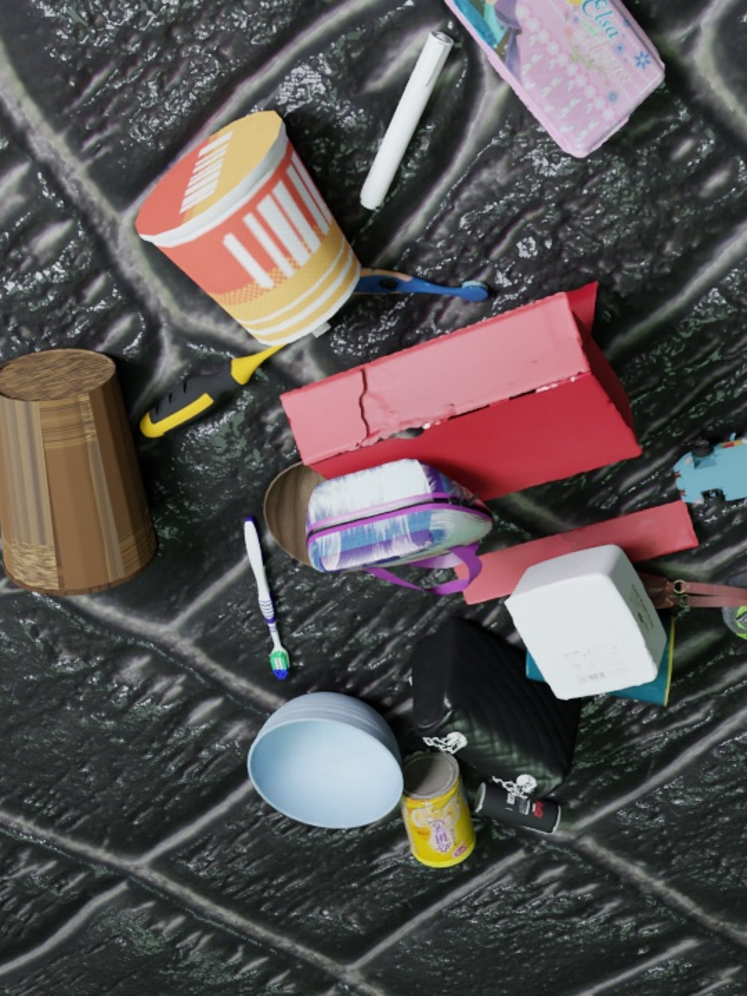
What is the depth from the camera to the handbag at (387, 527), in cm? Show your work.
Opposite edges: (305, 527), (492, 527)
True size across the line of sight: about 13.9 cm
Apparent size = 492 - 305 = 187 px
Focal length: about 1270 px
Distance from the camera = focal length * true size / apparent size = 1270 * 13.9 / 187 = 94.4 cm
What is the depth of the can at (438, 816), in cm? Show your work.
Opposite edges: (421, 751), (447, 868)
True size across the line of sight: about 11.8 cm
Apparent size = sqrt((447 - 421)^2 + (868 - 751)^2) = 120 px
Distance from the camera = focal length * true size / apparent size = 1270 * 11.8 / 120 = 124.9 cm
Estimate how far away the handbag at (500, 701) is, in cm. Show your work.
Opposite edges: (412, 656), (573, 759)
True size across the line of sight: about 17.2 cm
Apparent size = sqrt((573 - 412)^2 + (759 - 656)^2) = 191 px
Distance from the camera = focal length * true size / apparent size = 1270 * 17.2 / 191 = 114.4 cm
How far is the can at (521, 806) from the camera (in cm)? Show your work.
Opposite edges: (475, 796), (558, 822)
True size across the line of sight: about 8.7 cm
Apparent size = sqrt((558 - 475)^2 + (822 - 796)^2) = 87 px
Distance from the camera = focal length * true size / apparent size = 1270 * 8.7 / 87 = 127.0 cm
